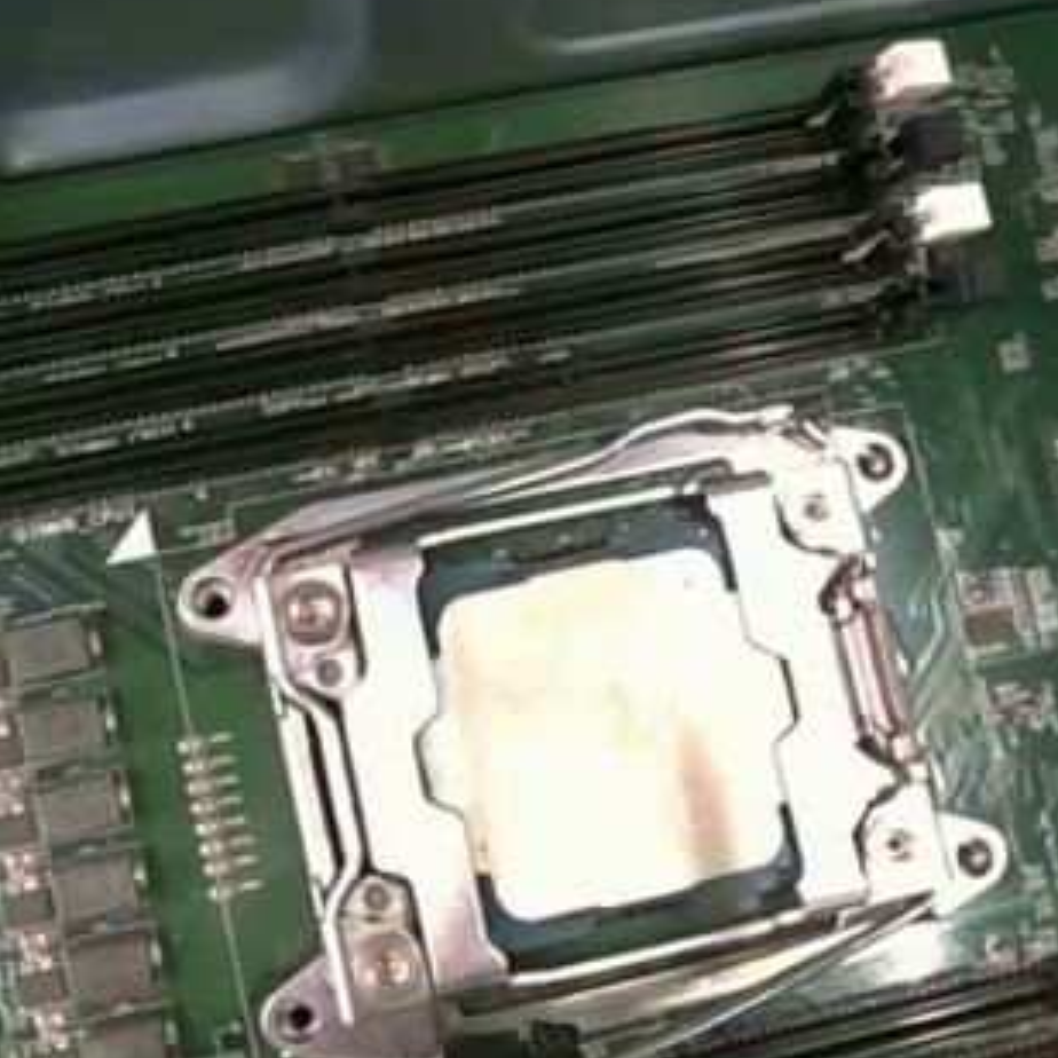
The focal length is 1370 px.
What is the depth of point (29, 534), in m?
0.182
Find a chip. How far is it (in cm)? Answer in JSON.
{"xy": [42, 650], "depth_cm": 17.3}
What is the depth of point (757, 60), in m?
0.198
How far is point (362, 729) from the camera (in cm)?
17.7
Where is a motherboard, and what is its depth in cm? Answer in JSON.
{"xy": [860, 547], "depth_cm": 18.6}
